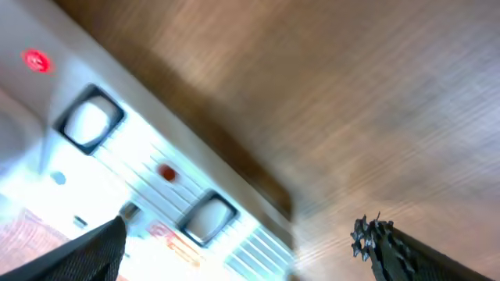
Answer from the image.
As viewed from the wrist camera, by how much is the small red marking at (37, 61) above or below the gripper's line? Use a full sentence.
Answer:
In the gripper's frame, the small red marking at (37, 61) sits relative to its pointing line, up or down, at 2.4 inches up.
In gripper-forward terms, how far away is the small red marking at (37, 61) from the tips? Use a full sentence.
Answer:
The fingertips would draw level with the small red marking at (37, 61) after a forward move of 0.4 inches.
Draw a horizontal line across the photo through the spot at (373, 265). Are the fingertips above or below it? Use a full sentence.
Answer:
In the photo, the fingertips are above the spot at (373, 265).
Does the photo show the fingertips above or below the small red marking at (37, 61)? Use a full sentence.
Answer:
In the photo, the fingertips are below the small red marking at (37, 61).
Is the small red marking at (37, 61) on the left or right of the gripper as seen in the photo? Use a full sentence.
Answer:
To bring the tool in line with the small red marking at (37, 61), nudge it left.
